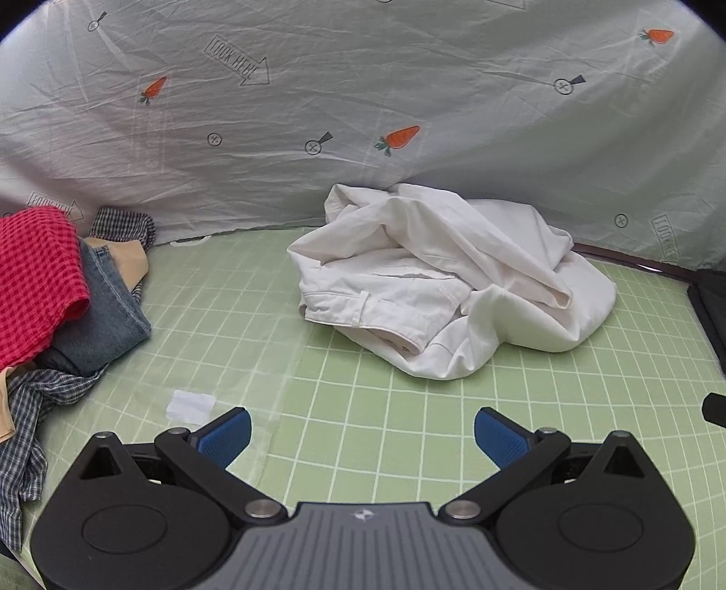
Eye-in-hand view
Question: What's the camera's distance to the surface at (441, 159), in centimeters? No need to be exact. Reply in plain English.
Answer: Looking through the camera, the surface at (441, 159) is about 48 cm away.

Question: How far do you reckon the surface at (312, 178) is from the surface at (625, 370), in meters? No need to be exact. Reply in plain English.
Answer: Going straight from the surface at (312, 178) to the surface at (625, 370) covers 0.57 m.

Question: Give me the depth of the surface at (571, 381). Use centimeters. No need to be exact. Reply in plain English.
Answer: In this image, the depth of the surface at (571, 381) is roughly 35 cm.

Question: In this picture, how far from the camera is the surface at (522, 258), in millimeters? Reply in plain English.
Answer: The camera is separated from the surface at (522, 258) by 359 mm.

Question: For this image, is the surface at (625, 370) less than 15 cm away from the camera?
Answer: No

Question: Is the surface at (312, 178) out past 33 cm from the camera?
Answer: Yes

